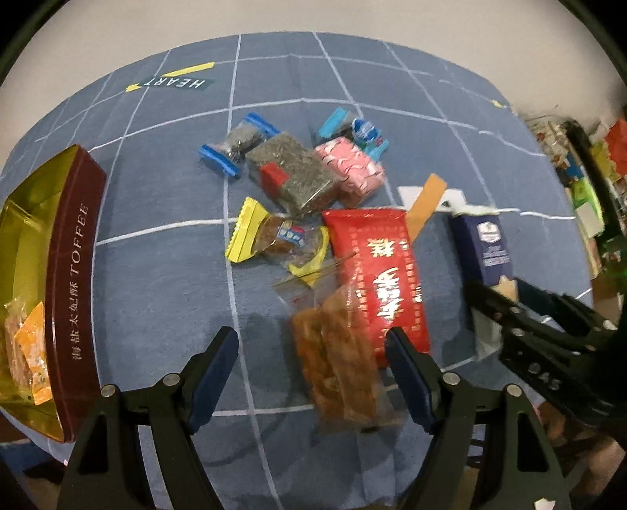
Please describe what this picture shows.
Black robotic grippers are positioned over a table with a blue covering, on which lie assorted wrapped snacks and sweets beside an open toffee box with a gold interior.
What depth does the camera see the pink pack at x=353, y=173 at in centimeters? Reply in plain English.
Approximately 14.9 cm.
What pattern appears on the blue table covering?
A grid of white lines
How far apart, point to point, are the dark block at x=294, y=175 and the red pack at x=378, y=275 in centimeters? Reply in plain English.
About 8.1 cm apart.
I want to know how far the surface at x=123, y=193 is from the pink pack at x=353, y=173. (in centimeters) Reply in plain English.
Looks like 19.0 cm.
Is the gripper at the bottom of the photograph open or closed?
The gripper is open, with its two black fingers spread apart.
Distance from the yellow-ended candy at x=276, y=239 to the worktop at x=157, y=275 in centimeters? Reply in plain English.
I get 8.9 cm.
